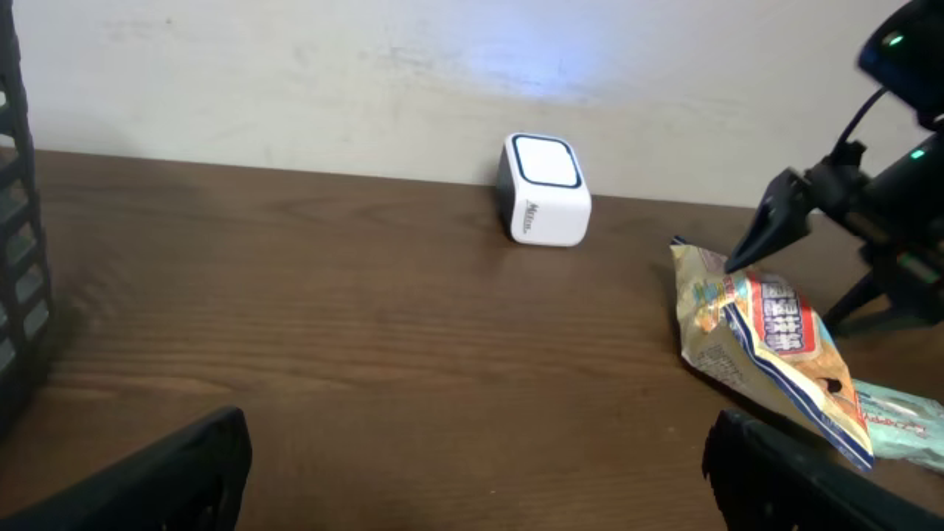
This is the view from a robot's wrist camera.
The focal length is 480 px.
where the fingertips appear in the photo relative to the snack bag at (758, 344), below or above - Below.
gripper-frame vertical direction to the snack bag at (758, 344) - Down.
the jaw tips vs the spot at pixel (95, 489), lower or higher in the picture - Higher.
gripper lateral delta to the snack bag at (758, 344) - Right: 8.1 in.
